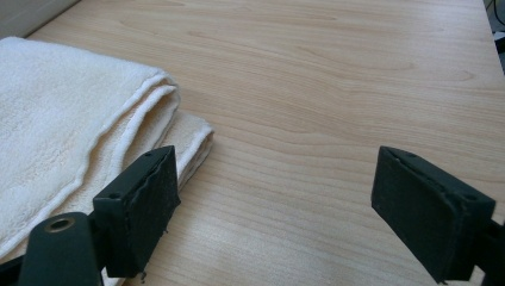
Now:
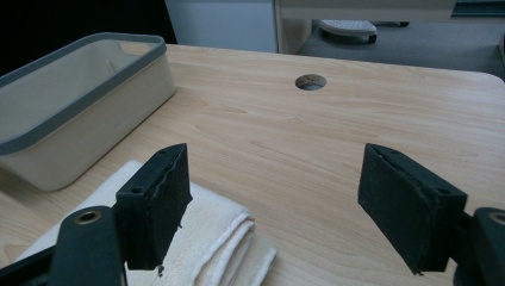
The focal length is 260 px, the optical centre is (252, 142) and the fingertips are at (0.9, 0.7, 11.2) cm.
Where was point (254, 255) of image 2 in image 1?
[180, 132]
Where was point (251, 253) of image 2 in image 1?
[177, 130]
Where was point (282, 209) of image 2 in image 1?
[224, 95]
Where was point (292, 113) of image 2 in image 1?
[239, 3]
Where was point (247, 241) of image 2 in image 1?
[169, 112]
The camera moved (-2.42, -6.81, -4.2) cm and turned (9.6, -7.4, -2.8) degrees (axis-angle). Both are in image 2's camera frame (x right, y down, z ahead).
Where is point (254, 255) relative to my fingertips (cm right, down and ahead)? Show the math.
In image 1: (180, 132)
Lens distortion: small
Without the rotation = (180, 132) rotated by (-9.6, 7.4, 2.8) degrees = (214, 173)
Parallax in y = 173 - 255 = -82 px
Pixels from centre = 173 - 142 = 31 px
Depth = (focal length * move down - pixels from centre * move ahead) / parallax = (260 * (-6.81) - 31 * (-4.2)) / (-82) = (-1770.6 - (-130.2)) / (-82) = -1640.4 / (-82) = 20.0 cm
Right of the camera = (x - centre x) * depth / focal length = (254 - 252) * 20.0 / 260 = 0.2 cm
Down from the camera = (y - centre y) * depth / focal length = (255 - 142) * 20.0 / 260 = 8.7 cm
From the fingertips = (right, down, depth) - fingertips = (0.2, 8.7, 20.0) - (0.9, 0.7, 11.2) = (-0.7, 8.0, 8.8) cm
Is that point where the fingertips would close? no
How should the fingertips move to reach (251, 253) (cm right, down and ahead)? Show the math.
In image 1: (177, 130)
Lens distortion: small
Without the rotation = (177, 130) rotated by (-9.6, 7.4, 2.8) degrees = (212, 171)
Parallax in y = 171 - 253 = -82 px
Pixels from centre = 171 - 142 = 29 px
Depth = (focal length * move down - pixels from centre * move ahead) / parallax = (260 * (-6.81) - 29 * (-4.2)) / (-82) = (-1770.6 - (-121.8)) / (-82) = -1648.8 / (-82) = 20.1 cm
Right of the camera = (x - centre x) * depth / focal length = (251 - 252) * 20.1 / 260 = -0.1 cm
Down from the camera = (y - centre y) * depth / focal length = (253 - 142) * 20.1 / 260 = 8.6 cm
From the fingertips = (right, down, depth) - fingertips = (-0.1, 8.6, 20.1) - (0.9, 0.7, 11.2) = (-1.0, 7.9, 8.9) cm
Is that point where the fingertips would close? no
